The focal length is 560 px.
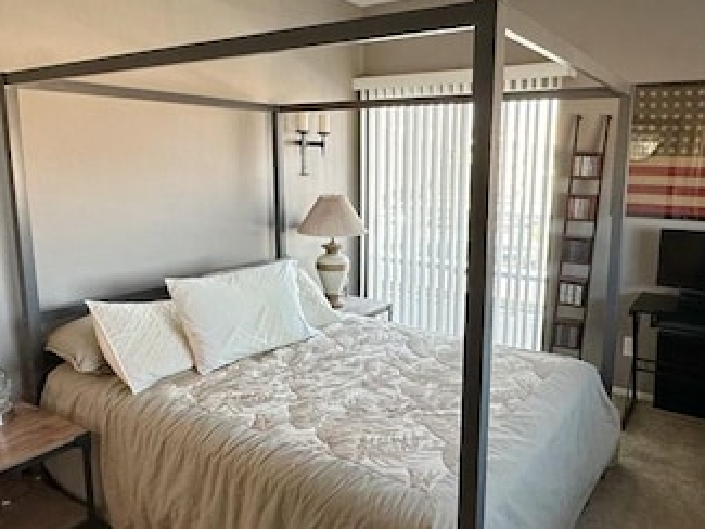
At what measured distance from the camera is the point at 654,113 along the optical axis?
3.30 metres

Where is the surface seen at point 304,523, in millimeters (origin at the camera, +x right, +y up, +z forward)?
(-133, -768, 1704)

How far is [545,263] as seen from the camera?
3.75m

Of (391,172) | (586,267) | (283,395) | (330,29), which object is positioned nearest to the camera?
(330,29)

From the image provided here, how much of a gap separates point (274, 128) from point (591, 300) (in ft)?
7.77

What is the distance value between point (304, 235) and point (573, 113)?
75.0 inches

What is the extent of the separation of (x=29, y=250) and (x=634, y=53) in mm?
3450

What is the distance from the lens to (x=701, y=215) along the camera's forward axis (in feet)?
10.6

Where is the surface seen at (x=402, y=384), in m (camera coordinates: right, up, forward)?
(0.22, -0.51, 2.40)

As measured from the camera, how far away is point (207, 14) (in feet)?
10.4

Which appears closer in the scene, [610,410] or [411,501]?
[411,501]

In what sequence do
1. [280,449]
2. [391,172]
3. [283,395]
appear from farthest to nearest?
[391,172], [283,395], [280,449]

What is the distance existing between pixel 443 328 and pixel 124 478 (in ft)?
8.51

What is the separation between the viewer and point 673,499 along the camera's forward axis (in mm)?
2523

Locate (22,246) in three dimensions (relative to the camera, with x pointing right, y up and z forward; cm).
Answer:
(-141, 9, 252)

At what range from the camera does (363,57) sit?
4425 millimetres

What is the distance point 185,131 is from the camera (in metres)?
3.20

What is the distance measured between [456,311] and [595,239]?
1.12 m

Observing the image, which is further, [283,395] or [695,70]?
[695,70]

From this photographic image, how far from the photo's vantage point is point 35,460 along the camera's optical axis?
2.12m

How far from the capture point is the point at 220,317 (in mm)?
2679

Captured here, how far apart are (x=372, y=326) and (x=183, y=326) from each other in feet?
3.39
